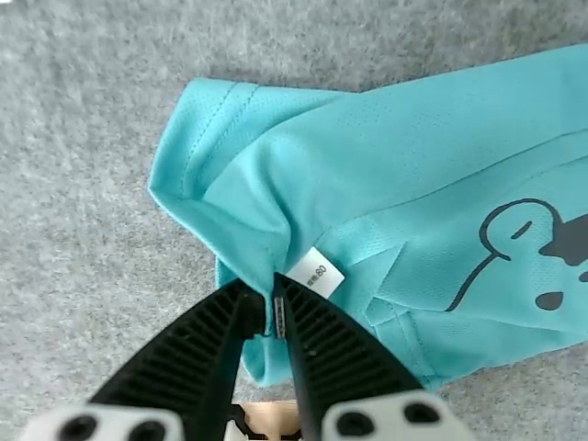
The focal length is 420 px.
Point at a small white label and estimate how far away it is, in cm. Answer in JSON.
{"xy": [314, 272], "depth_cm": 15.8}
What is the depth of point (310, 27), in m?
0.138
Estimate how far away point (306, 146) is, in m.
0.140
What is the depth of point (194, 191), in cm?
15.1
